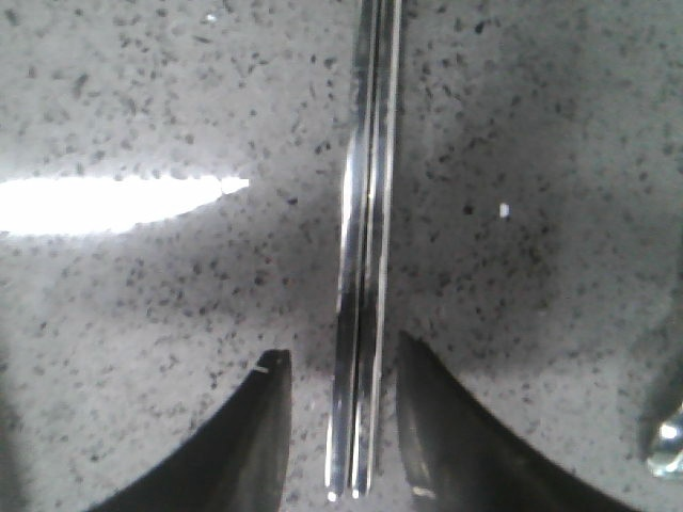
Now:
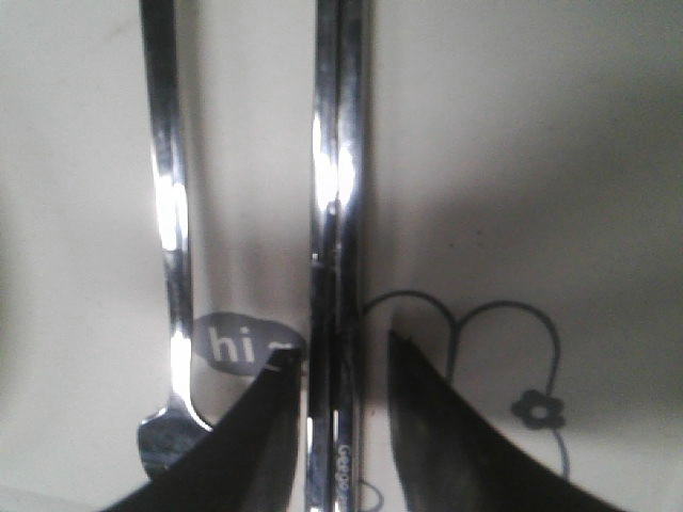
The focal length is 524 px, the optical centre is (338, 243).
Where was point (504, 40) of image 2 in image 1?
out of view
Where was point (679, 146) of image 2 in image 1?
out of view
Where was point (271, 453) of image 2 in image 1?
on the gripper
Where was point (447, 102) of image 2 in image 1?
out of view
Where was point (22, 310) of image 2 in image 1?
out of view
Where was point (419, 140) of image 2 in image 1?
out of view
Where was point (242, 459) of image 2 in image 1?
on the gripper
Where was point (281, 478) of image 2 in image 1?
on the gripper
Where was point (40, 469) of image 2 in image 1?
out of view
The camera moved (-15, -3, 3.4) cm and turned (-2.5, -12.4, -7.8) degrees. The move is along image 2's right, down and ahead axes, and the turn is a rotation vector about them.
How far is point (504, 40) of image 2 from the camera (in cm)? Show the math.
In image 1: out of view, so can't triangulate
Depth ≈ 9.9 cm
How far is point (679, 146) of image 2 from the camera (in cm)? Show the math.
In image 1: out of view, so can't triangulate
Depth ≈ 9.9 cm
